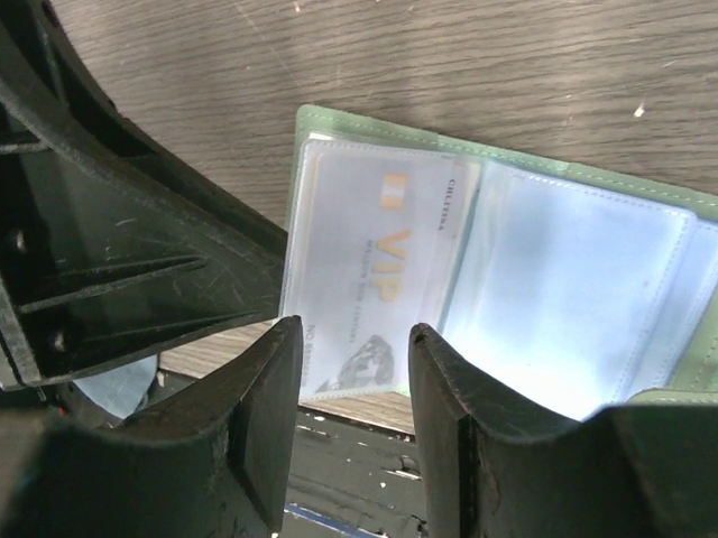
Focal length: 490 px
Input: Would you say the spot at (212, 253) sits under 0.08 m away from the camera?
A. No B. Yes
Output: A.
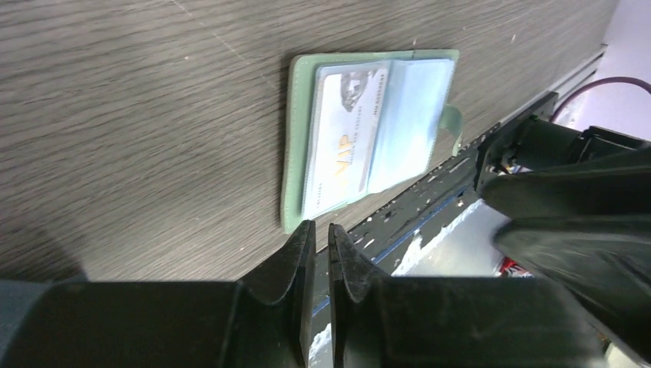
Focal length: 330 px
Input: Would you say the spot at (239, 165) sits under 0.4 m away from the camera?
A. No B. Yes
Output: B.
